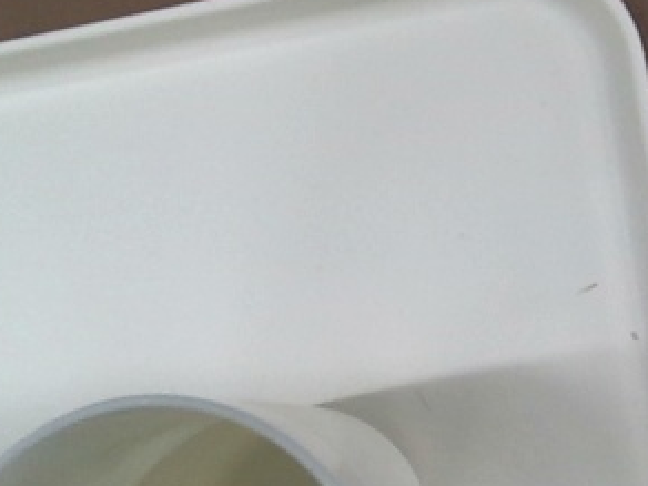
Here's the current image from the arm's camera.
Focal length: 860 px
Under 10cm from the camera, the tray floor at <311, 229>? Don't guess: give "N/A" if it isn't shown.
no

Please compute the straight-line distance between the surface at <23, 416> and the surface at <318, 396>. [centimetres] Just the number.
7.6

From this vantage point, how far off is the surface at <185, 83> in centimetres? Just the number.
22.4

